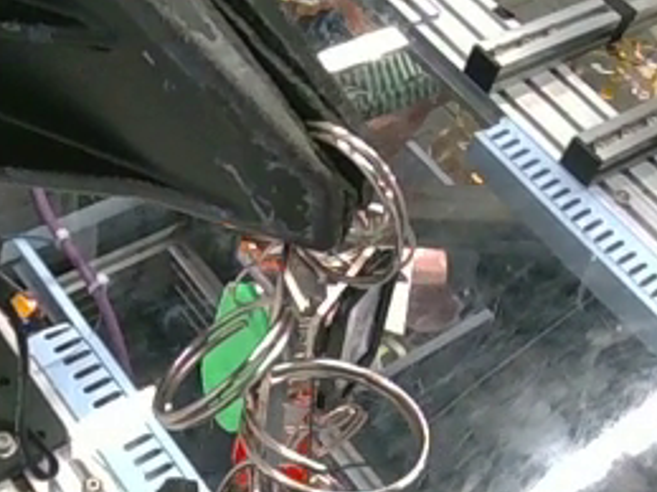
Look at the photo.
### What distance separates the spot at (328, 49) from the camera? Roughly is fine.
80 centimeters

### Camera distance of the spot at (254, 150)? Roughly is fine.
12 centimeters

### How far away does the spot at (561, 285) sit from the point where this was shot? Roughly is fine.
69 centimeters

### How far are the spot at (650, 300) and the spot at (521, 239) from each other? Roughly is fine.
10 centimeters

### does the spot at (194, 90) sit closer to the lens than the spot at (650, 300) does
yes

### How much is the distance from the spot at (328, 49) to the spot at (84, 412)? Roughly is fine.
38 centimeters

